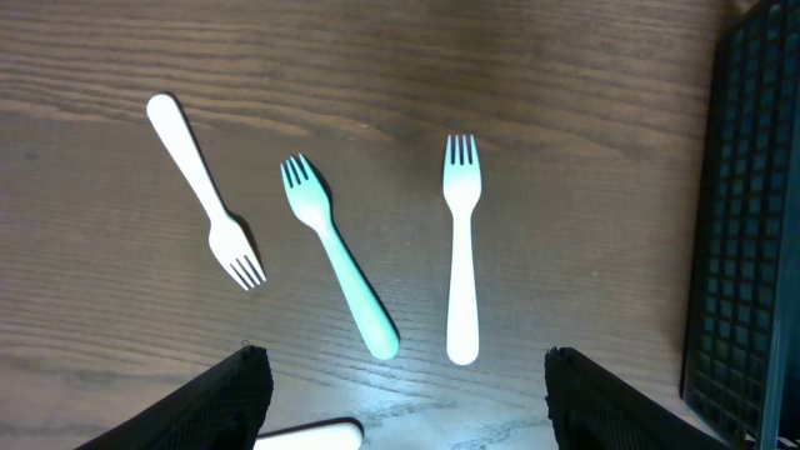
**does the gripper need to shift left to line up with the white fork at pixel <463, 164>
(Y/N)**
N.

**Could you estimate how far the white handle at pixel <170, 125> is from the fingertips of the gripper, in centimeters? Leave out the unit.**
28.8

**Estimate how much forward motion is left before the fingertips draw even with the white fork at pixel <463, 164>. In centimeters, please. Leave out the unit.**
19.9

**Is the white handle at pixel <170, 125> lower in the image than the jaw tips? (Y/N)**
N.

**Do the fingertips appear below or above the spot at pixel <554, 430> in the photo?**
Above.

